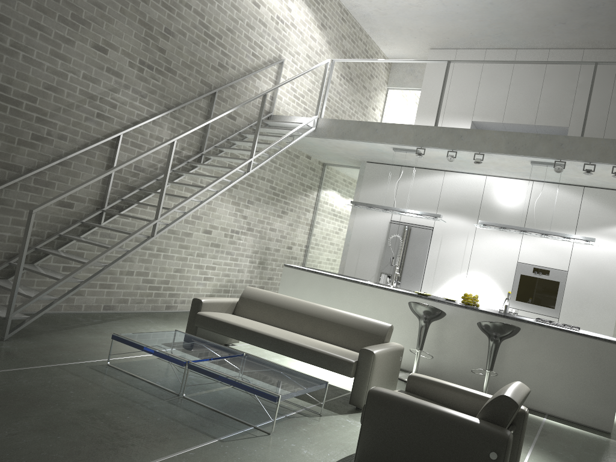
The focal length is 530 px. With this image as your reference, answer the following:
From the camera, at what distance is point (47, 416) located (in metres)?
3.15

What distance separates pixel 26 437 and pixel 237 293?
6006mm

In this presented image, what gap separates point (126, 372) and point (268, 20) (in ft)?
19.9

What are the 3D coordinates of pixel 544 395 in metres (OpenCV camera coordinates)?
(2.67, 1.85, 6.01)

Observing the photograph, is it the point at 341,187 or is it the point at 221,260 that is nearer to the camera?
the point at 221,260

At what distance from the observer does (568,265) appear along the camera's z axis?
7771mm

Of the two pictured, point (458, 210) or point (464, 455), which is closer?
point (464, 455)

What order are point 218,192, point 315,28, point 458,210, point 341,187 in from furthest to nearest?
point 341,187
point 315,28
point 458,210
point 218,192

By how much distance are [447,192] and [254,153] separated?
11.4 ft

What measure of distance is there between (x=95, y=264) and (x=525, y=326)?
188 inches

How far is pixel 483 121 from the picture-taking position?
10.7 meters

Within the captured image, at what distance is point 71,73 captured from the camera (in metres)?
5.61

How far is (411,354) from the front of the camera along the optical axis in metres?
6.78

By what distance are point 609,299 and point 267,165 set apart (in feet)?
18.1

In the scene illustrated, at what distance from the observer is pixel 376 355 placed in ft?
15.1

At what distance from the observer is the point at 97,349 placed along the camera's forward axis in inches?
189

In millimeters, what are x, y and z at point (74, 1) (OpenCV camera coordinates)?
(-2408, -2364, 5496)

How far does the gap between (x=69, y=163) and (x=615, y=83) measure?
9.26m

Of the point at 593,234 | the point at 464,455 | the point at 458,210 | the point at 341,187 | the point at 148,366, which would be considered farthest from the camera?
the point at 341,187

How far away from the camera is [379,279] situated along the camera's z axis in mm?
9070

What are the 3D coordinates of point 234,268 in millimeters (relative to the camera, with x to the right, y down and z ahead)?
(-1187, 611, 8664)

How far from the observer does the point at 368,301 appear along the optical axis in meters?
7.14

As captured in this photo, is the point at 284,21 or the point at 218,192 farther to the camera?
the point at 284,21
